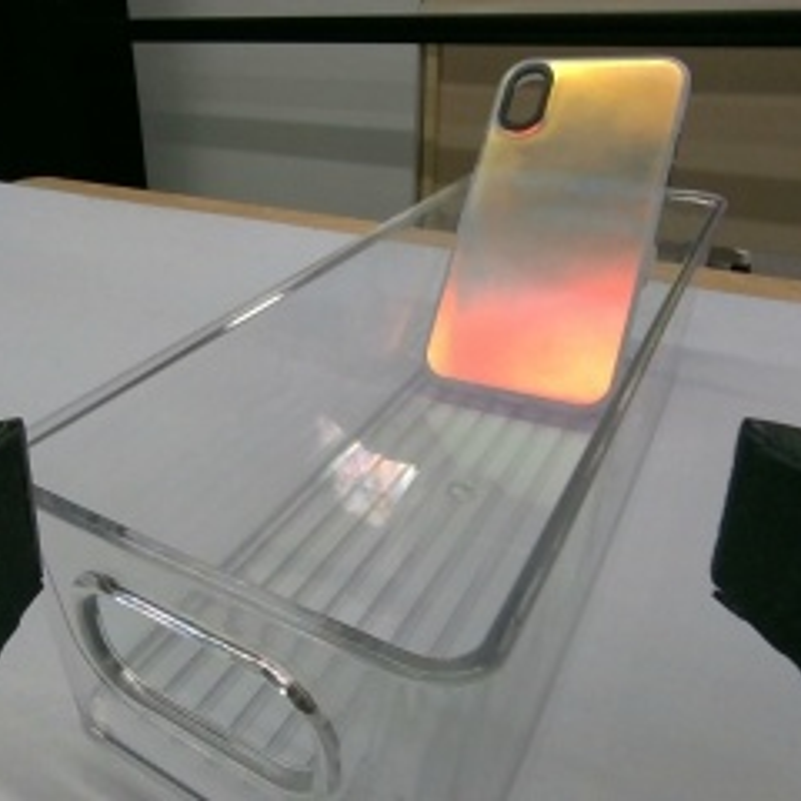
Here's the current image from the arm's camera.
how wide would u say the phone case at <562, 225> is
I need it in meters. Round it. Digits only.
0.07
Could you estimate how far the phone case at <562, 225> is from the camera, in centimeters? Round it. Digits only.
28
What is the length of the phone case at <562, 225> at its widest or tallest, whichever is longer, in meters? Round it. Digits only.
0.14
